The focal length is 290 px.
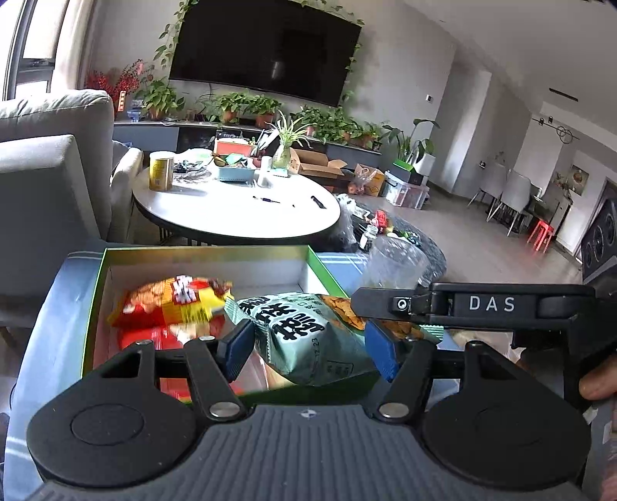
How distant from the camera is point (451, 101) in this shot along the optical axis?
3.28 meters

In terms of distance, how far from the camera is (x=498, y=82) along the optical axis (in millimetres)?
3081

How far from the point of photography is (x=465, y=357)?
3.26 inches

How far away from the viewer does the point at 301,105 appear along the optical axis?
2403 mm

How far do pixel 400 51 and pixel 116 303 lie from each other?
333.0cm

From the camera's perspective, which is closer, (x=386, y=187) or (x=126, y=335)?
(x=126, y=335)

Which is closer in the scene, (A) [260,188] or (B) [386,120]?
(A) [260,188]

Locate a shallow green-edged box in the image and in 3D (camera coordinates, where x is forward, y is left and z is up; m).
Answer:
[99, 278], at (0.242, 0.216, -0.021)

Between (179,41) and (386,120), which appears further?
(386,120)

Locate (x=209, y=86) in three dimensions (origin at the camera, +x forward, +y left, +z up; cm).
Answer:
(199.5, 81.5, 142.0)

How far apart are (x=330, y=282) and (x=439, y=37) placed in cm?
371.3

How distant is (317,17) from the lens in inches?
75.19

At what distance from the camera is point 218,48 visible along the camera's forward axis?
1799 mm

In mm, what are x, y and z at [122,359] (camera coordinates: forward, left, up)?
(73, 58, -32)

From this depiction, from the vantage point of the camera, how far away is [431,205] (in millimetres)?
3262

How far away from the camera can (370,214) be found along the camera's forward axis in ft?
4.21

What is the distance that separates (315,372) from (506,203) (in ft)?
14.31

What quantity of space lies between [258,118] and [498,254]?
2.78 meters
